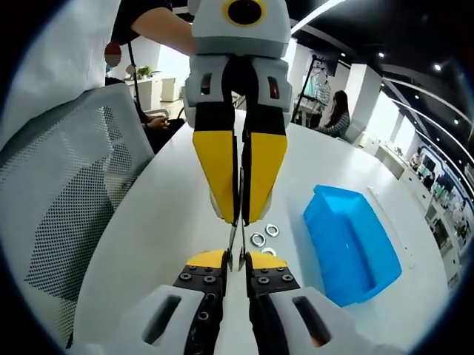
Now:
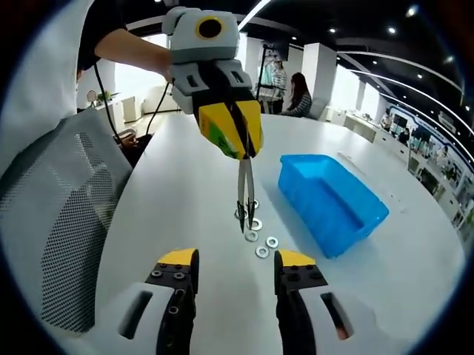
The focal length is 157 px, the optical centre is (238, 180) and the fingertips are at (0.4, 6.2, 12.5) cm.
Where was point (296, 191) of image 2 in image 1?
[320, 227]
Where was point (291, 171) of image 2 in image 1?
[321, 204]
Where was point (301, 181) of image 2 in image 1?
[327, 216]
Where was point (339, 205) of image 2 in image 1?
[357, 252]
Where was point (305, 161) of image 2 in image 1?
[337, 195]
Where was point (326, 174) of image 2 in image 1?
[353, 213]
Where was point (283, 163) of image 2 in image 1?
[315, 194]
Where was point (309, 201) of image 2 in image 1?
[331, 241]
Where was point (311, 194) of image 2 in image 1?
[334, 232]
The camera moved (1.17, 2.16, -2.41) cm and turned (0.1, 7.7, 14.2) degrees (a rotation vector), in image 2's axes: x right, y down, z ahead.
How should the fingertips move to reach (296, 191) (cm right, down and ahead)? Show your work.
Match in image 1: (320, 227)
Lens distortion: too large to triangulate
Depth ≈ 20.8 cm
Right of the camera ≈ 8.2 cm
Down from the camera ≈ 1.6 cm
From the fingertips = (right, down, depth) − fingertips = (8.2, 1.6, 20.8) − (0.4, 6.2, 12.5) = (7.8, -4.6, 8.3) cm
Between the fingers? no
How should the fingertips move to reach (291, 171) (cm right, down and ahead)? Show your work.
Match in image 1: (321, 204)
Lens distortion: too large to triangulate
Depth ≈ 21.4 cm
Right of the camera ≈ 7.6 cm
Down from the camera ≈ -1.3 cm
From the fingertips = (right, down, depth) − fingertips = (7.6, -1.3, 21.4) − (0.4, 6.2, 12.5) = (7.2, -7.5, 8.9) cm
Between the fingers? no
